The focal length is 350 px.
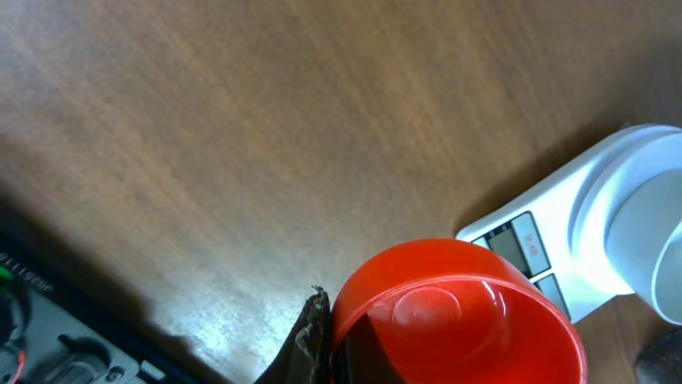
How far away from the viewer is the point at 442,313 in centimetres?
10.1

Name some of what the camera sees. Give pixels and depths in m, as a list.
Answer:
- round red cup [458,314]: 0.101 m

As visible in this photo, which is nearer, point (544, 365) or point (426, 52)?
point (544, 365)

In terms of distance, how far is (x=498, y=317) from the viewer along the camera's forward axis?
0.326 feet

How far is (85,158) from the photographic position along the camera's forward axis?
0.205 m

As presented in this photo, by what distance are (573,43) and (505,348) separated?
255mm

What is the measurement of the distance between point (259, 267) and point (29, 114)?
163 millimetres

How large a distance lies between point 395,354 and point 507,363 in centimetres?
3.2

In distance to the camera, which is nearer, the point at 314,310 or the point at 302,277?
the point at 314,310

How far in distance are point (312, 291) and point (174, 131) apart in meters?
0.153

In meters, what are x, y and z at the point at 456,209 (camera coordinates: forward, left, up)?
(0.279, -0.093, -0.014)

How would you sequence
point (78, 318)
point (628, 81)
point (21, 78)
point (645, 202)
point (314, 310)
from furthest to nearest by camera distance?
point (628, 81) > point (645, 202) > point (78, 318) > point (21, 78) > point (314, 310)

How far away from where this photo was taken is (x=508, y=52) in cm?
24.6

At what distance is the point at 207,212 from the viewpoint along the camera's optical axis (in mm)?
233

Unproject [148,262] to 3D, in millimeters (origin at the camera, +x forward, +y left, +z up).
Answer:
(234, 131, -48)

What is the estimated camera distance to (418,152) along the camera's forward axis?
25.5cm

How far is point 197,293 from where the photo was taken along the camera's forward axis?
25.0 centimetres

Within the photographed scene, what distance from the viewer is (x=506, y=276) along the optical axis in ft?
0.252
